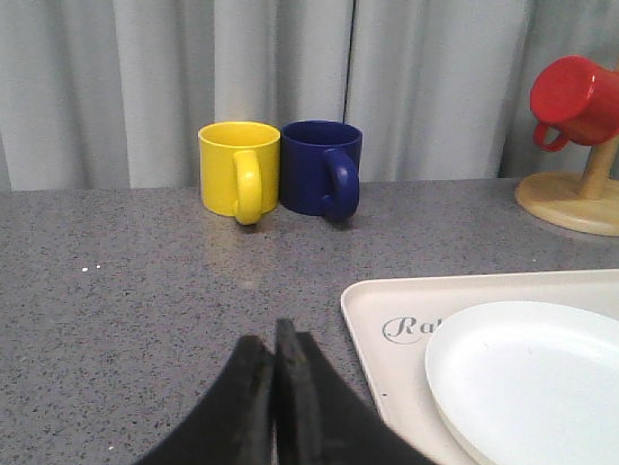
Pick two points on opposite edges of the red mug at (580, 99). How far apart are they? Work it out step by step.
Real span ≈ 8.5 cm
Edge pixels: (577, 56), (585, 145)
Span in the image = √((585 - 577)² + (145 - 56)²) = 89 px
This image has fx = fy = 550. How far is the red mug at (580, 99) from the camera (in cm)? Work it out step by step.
Distance from the camera = focal length × real span / span in the image = 550 × 8.5 / 89 = 52.5 cm
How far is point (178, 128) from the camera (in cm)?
64.4
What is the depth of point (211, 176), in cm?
59.1
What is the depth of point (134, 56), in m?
0.591
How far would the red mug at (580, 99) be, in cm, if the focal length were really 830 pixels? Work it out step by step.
Distance from the camera = focal length × real span / span in the image = 830 × 8.5 / 89 = 79.3 cm
